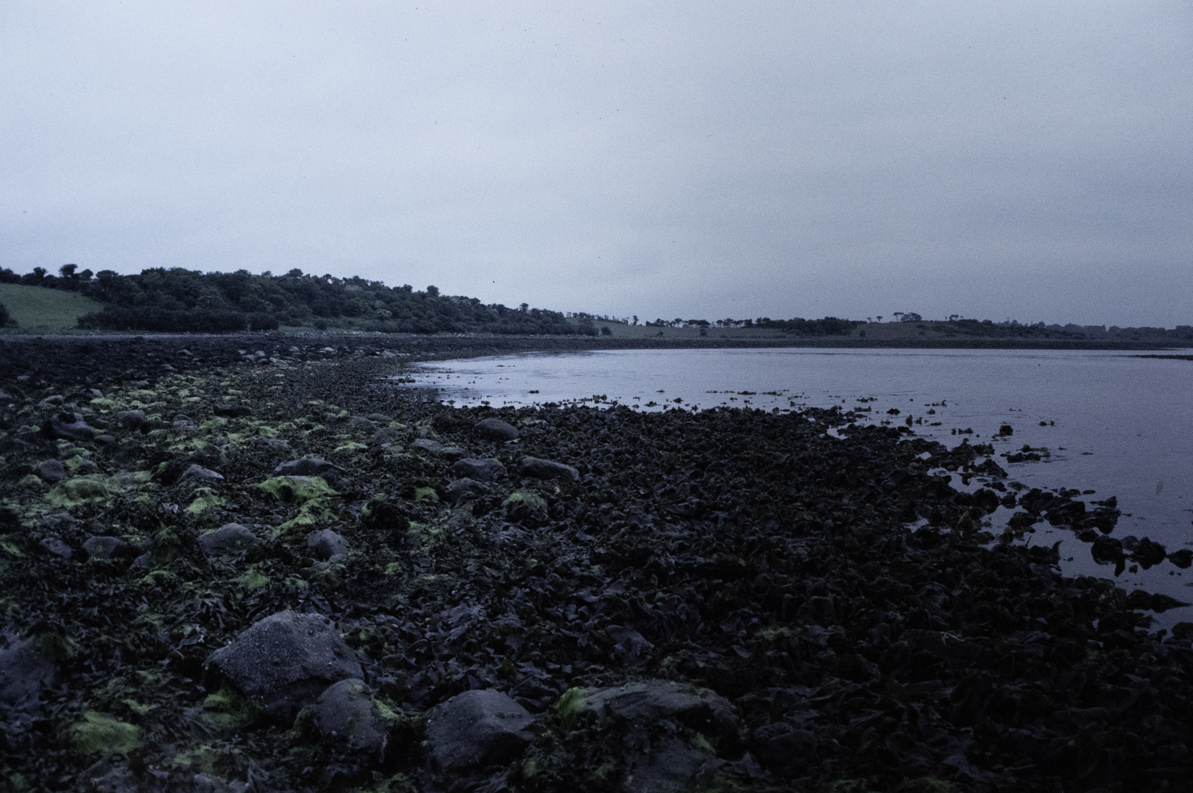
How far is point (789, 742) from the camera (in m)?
3.619
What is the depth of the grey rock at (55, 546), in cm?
612.9
